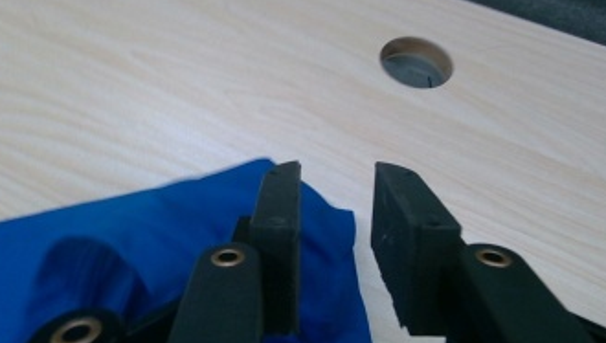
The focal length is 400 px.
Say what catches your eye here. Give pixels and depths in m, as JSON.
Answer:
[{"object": "cloth", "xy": [100, 261], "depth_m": 0.186}]

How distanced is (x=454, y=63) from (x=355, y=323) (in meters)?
0.190

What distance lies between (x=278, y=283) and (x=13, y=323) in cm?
16.0

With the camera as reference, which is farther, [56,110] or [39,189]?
[56,110]

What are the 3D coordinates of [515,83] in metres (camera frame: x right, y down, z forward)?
(0.143, -0.059, 0.267)

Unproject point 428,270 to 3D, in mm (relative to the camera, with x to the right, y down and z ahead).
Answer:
(25, 19, 78)

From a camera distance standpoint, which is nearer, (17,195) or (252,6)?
(17,195)

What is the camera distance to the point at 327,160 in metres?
0.227

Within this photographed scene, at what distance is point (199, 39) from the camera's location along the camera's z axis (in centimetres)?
27.4

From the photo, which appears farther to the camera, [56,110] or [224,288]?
[56,110]

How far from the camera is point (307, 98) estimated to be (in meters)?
0.251

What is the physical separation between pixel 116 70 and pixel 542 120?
0.274 meters

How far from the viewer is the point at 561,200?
0.221 metres

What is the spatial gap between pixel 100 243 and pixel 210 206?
0.054 meters

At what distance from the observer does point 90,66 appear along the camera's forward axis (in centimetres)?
25.6

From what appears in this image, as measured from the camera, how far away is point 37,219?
0.649 ft

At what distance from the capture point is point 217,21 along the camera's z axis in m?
0.285

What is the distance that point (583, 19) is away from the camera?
1291mm
